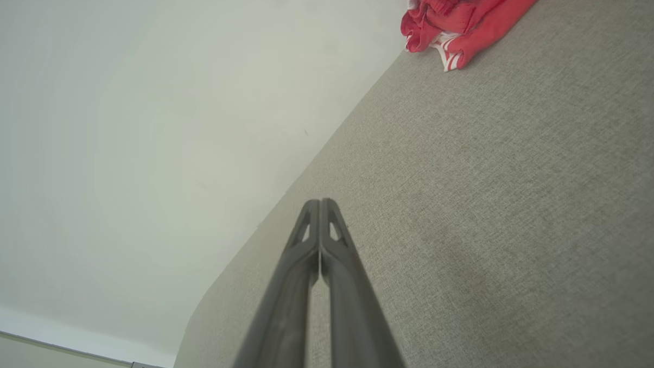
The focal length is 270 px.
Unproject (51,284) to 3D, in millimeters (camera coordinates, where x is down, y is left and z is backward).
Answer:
(299, 826, -757)

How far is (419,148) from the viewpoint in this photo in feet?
0.84

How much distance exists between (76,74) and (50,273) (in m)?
0.61

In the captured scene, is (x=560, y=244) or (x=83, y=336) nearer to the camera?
(x=560, y=244)

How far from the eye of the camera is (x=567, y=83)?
166 millimetres

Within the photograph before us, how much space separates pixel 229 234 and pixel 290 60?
0.47 meters

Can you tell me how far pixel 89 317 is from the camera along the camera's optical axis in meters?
0.84

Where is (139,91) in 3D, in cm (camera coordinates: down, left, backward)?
(-19.0, 38.5, -55.7)

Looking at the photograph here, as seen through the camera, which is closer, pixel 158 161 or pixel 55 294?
pixel 158 161

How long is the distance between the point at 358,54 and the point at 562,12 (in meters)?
0.40

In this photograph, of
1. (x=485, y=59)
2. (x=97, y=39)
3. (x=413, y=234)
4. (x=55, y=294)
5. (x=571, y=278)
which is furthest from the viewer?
(x=55, y=294)

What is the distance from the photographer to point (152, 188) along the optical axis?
658 millimetres

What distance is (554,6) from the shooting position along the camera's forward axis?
21.1 centimetres

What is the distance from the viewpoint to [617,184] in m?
0.12

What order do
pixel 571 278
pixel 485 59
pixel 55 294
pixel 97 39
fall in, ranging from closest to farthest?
pixel 571 278, pixel 485 59, pixel 97 39, pixel 55 294

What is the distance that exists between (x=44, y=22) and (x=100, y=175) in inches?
12.41

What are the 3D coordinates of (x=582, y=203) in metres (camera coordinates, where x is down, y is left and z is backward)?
(0.010, -0.126, -0.126)

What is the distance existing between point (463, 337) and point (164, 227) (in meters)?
0.77

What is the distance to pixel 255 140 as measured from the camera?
0.63 metres

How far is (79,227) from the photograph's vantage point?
68.6 centimetres

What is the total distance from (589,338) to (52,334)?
137.9 cm

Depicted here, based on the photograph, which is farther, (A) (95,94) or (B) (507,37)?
(A) (95,94)

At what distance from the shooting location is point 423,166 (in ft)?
0.78
